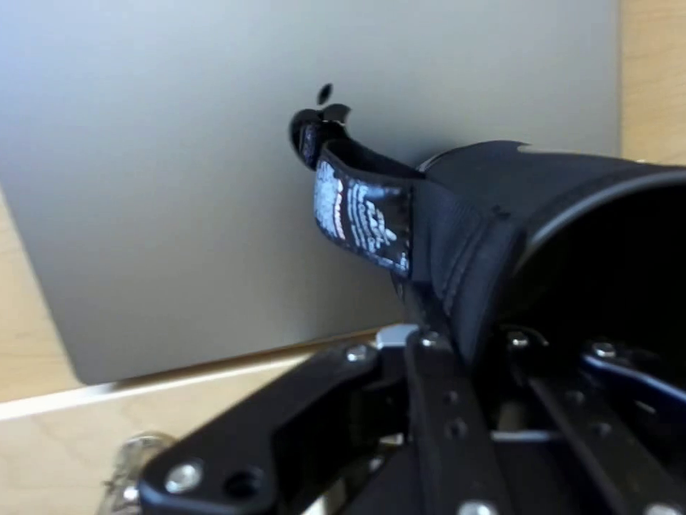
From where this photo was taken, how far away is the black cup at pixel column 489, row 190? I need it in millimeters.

144 millimeters

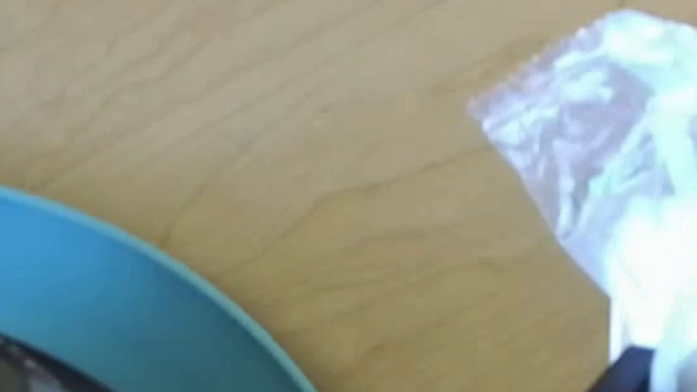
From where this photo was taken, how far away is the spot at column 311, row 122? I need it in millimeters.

270 millimeters

